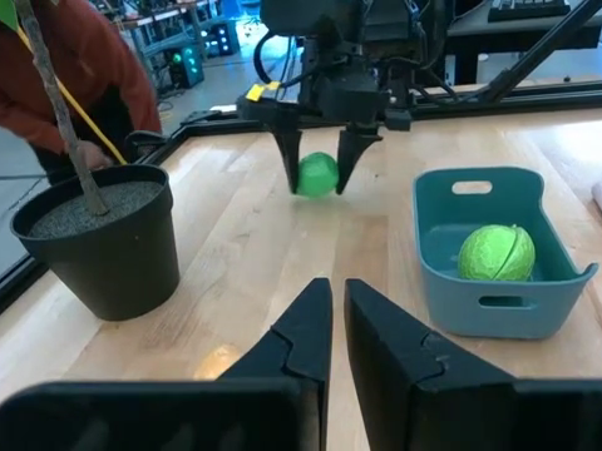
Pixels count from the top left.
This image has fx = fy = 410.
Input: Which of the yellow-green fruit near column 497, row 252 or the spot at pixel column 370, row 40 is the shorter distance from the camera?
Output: yellow-green fruit near column 497, row 252
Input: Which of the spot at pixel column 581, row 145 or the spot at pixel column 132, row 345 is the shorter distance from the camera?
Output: spot at pixel column 132, row 345
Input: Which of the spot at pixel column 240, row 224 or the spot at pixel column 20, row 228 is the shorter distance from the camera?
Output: spot at pixel column 20, row 228
